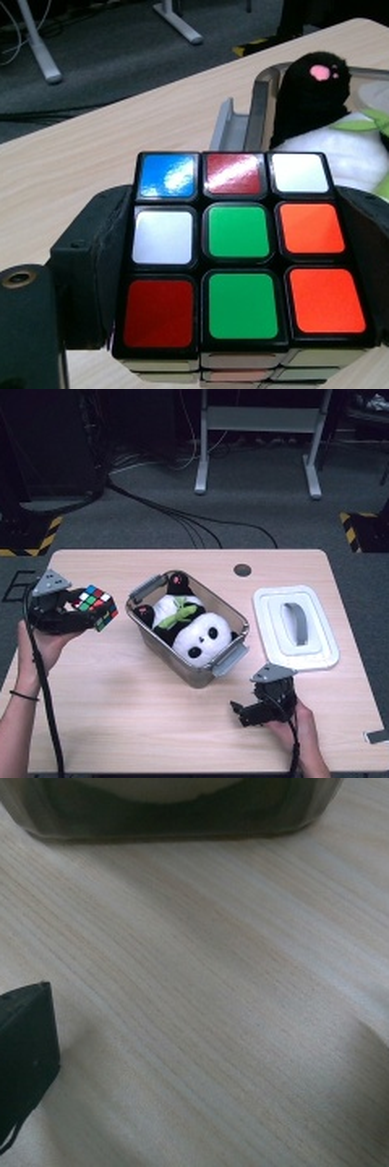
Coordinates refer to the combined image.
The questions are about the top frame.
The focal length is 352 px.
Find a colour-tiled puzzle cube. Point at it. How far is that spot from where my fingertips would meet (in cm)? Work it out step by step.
Where the fingertips would meet: pixel (236, 214), depth ≈ 11.2 cm
Colour-tiled puzzle cube: pixel (237, 251), depth ≈ 8.6 cm
Forward = object depth − fingertip depth = 8.6 − 11.2 = -2.6 cm
Right of the fingertips ≈ -0.2 cm
Down from the fingertips ≈ 0.8 cm
Distance = √(forward² + right² + down²) = √((-2.6)² + (-0.2)² + 0.8²) = 2.7 cm
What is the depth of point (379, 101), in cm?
27.3
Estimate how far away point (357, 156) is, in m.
0.224
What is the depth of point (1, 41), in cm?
185.6
